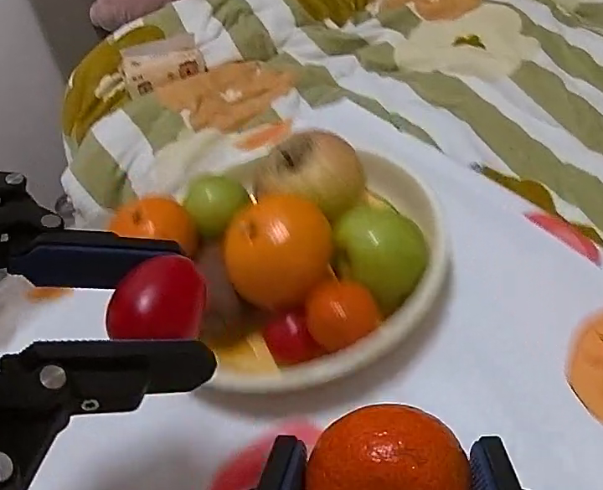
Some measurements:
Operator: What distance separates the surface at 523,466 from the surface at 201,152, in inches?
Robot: 26.5 in
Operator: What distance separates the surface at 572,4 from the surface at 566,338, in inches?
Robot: 39.4 in
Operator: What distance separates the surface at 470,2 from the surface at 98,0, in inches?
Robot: 32.0 in
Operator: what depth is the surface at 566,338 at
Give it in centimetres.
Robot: 25.8 cm
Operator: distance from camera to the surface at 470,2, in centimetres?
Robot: 91.4 cm
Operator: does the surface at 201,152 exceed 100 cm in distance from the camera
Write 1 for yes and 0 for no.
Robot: 0
